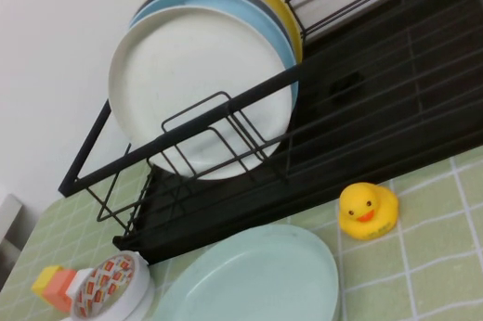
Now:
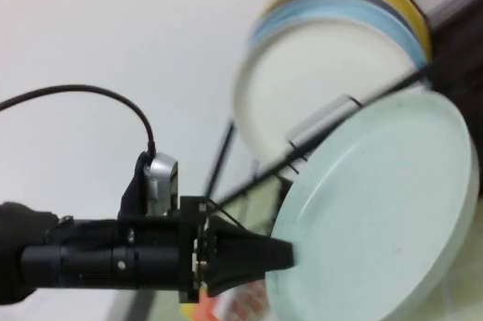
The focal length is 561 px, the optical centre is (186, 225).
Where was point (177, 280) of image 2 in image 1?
moved
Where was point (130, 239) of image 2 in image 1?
moved
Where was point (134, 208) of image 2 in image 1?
moved
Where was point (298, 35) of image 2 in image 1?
[183, 23]
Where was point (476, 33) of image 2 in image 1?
[342, 48]
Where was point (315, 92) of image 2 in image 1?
[193, 83]
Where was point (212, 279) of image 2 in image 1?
moved
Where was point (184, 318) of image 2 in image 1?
[35, 296]
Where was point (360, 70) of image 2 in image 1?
[238, 68]
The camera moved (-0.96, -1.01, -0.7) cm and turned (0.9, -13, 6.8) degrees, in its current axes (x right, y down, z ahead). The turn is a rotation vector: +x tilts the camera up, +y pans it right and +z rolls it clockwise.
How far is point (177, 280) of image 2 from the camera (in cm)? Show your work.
Match in image 1: it moved, so can't triangulate
Depth by eye ≈ 41.5 cm
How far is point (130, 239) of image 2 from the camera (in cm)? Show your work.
Match in image 1: it moved, so can't triangulate
Depth by eye ≈ 41.7 cm
